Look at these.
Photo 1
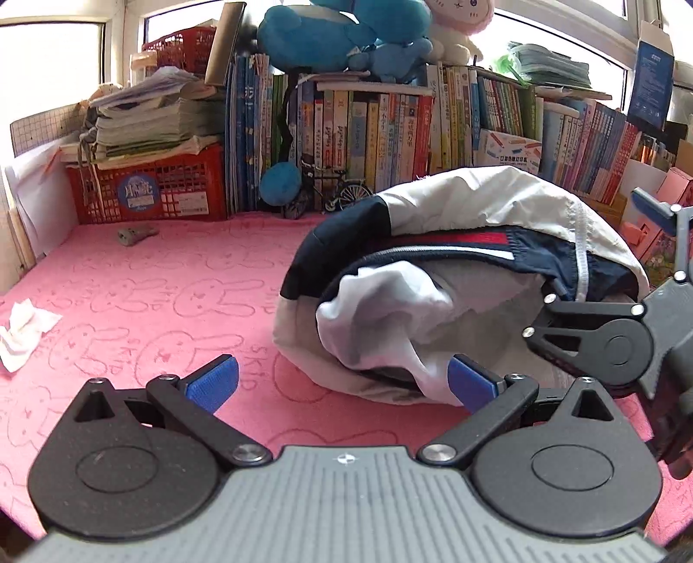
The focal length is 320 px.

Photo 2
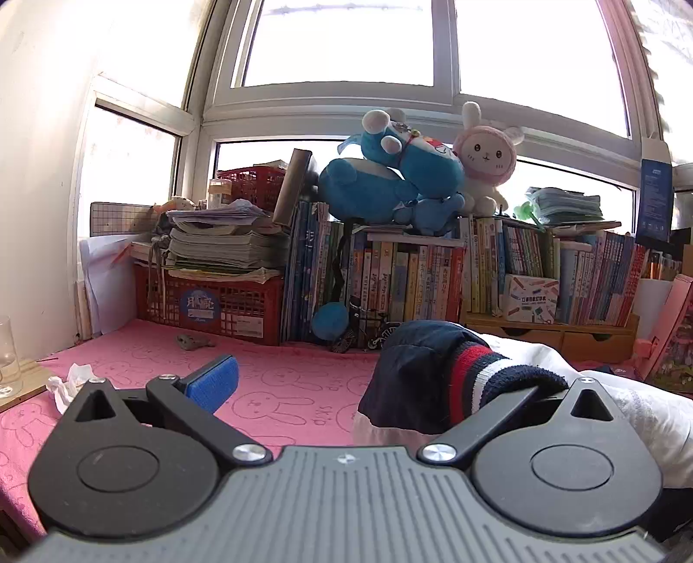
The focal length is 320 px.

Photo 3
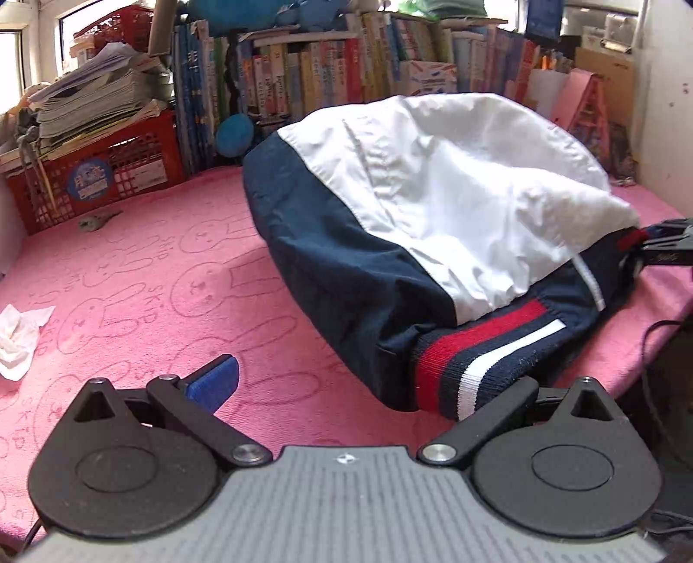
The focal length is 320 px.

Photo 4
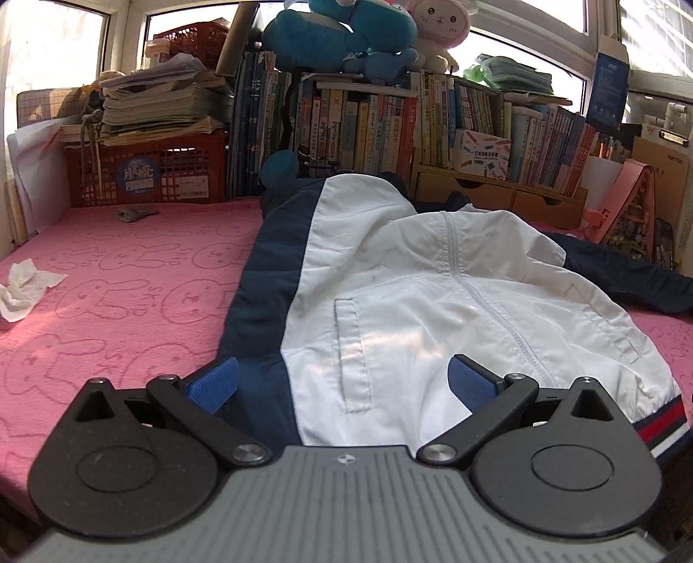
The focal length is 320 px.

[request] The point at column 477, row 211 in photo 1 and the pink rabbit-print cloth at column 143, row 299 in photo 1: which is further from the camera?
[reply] pink rabbit-print cloth at column 143, row 299 in photo 1
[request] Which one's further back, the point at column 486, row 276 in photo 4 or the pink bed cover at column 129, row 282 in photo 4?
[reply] point at column 486, row 276 in photo 4
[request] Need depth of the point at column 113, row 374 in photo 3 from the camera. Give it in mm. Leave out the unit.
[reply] 182
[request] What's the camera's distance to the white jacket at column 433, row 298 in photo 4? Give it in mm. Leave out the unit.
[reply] 307
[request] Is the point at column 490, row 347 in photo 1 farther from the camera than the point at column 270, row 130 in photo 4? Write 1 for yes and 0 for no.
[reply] 0
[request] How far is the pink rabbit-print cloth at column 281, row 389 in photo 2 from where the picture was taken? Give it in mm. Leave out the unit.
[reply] 445
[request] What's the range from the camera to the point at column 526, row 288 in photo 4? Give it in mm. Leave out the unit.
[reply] 350
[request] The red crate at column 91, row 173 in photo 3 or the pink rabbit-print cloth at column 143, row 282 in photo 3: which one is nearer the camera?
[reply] pink rabbit-print cloth
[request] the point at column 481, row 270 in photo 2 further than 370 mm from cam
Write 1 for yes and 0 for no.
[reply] 1
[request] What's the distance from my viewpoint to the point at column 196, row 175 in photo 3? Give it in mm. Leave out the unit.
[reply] 498
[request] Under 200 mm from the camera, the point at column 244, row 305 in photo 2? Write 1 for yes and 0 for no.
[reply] 0
